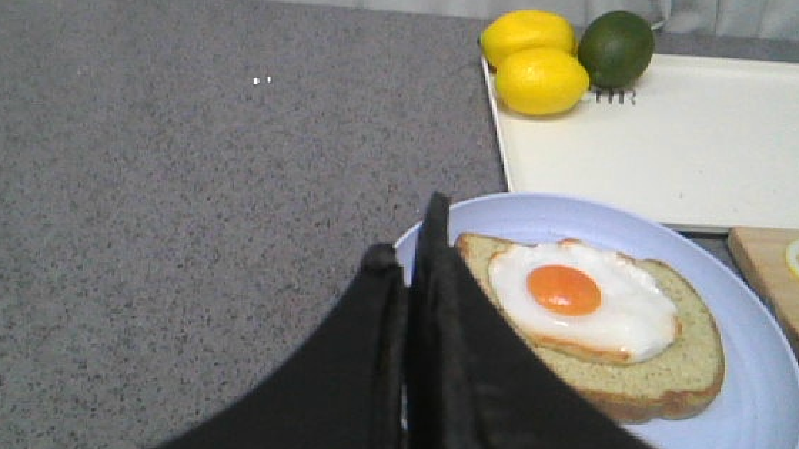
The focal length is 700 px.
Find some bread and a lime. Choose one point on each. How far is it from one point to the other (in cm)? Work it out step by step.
Bread: at (674, 382), depth ~ 35.8 cm
Lime: at (617, 40), depth ~ 62.7 cm
Offset in the image plane ~ 21.6 cm
Depth offset = 62.7 - 35.8 = 26.9 cm
Total distance = sqrt(offset in the image plane**2 + depth offset**2) = sqrt(21.6**2 + 26.9**2) = 34.5 cm
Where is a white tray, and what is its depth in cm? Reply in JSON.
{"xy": [715, 146], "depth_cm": 59.2}
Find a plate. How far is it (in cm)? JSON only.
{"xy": [744, 442], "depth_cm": 34.9}
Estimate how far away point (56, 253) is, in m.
0.43
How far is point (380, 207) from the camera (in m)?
0.49
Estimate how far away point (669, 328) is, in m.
0.38
